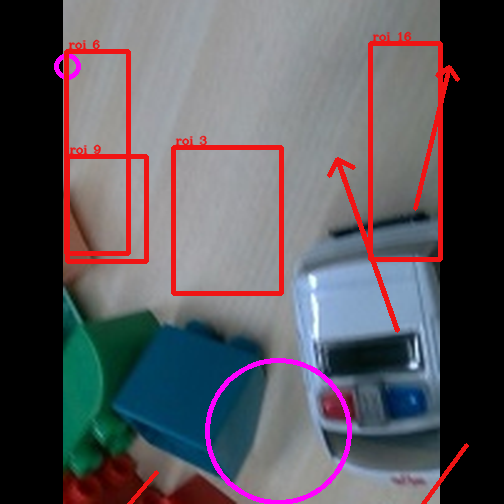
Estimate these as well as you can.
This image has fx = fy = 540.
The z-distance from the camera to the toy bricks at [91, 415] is 148 millimeters.
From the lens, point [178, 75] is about 168 millimeters away.
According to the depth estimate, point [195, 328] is 160 millimeters from the camera.
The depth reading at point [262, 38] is 156 millimeters.
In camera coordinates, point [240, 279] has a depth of 162 millimeters.
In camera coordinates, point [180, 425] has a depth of 137 millimeters.
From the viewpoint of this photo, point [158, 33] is 171 millimeters away.
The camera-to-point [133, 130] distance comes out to 176 millimeters.
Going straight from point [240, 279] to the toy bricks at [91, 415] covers 58 millimeters.
